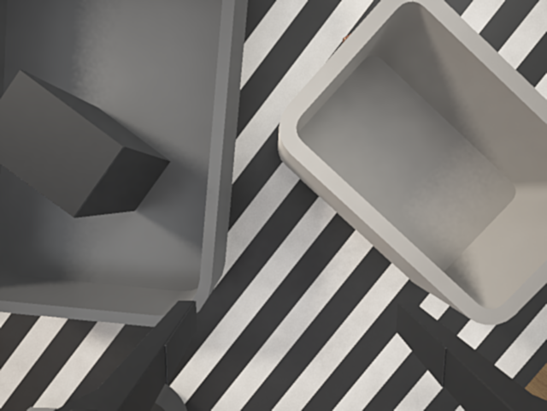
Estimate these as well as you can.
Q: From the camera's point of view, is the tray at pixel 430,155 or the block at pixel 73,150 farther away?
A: tray
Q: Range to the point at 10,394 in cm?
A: 16.6
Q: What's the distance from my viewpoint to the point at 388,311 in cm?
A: 16.1
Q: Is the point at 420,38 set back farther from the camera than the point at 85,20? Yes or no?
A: no
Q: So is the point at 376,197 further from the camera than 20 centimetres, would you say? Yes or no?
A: no
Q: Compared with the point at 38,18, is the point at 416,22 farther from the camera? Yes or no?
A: no
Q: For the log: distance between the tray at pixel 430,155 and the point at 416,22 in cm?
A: 7.6
